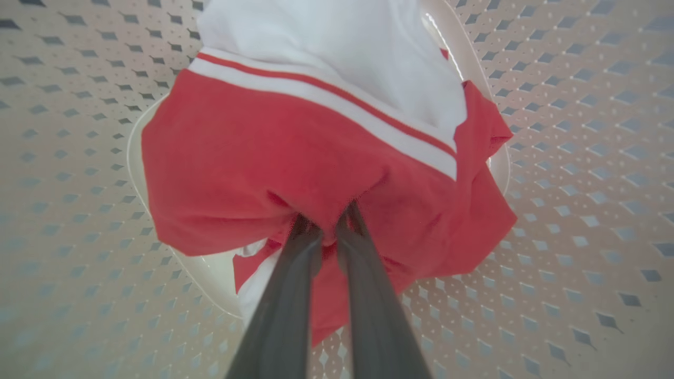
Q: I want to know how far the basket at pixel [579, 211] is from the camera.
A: I'd say 13.9 cm.
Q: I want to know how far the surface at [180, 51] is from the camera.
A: I'd say 14.7 cm.
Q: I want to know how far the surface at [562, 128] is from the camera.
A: I'd say 14.0 cm.
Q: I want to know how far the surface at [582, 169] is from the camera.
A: I'd say 13.7 cm.
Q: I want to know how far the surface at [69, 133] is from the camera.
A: I'd say 13.3 cm.
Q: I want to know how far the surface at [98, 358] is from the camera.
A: I'd say 12.4 cm.
